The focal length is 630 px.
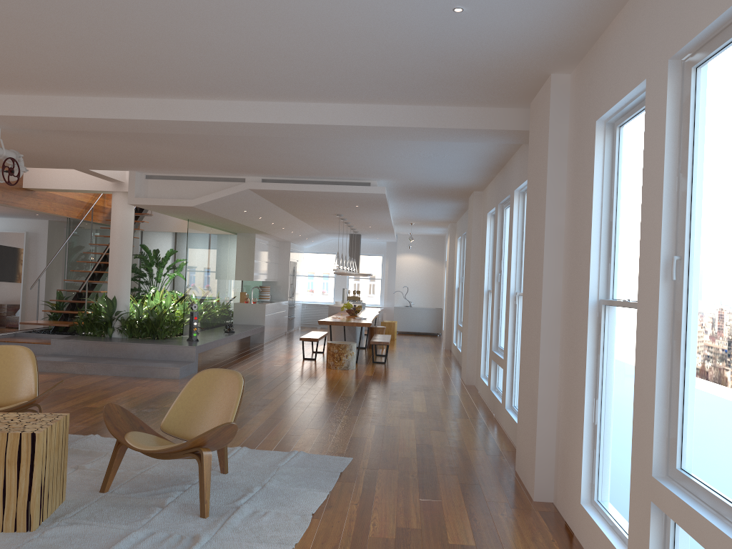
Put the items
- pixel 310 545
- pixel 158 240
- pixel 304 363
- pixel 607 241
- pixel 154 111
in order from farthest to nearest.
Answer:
pixel 158 240, pixel 304 363, pixel 154 111, pixel 607 241, pixel 310 545

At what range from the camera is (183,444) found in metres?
3.58

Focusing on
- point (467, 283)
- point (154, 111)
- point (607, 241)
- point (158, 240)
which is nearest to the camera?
point (607, 241)

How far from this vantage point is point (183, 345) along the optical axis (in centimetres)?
887

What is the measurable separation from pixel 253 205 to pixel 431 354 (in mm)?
4960

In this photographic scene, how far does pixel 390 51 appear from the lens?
389 centimetres

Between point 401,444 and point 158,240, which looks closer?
point 401,444

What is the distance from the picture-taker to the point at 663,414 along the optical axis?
2540 millimetres

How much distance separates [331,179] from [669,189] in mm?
6133

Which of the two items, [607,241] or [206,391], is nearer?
[607,241]

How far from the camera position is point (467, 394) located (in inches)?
316

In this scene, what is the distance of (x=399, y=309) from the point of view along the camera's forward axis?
17.1 m

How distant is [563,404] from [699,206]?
190 centimetres

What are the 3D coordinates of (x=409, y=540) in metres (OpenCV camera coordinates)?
(0.23, 1.43, 3.42)

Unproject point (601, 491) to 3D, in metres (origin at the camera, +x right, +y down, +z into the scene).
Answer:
(1.26, 1.16, 3.40)

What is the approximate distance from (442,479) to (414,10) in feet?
10.2

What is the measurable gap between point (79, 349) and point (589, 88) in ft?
25.6

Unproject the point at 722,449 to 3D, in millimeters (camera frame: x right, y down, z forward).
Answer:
(1209, 593, 2150)

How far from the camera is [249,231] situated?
12.7 metres

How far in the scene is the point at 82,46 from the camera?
13.2 ft

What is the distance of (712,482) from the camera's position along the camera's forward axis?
2.21 metres

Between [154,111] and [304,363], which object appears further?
[304,363]

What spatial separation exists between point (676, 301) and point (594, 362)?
106 centimetres
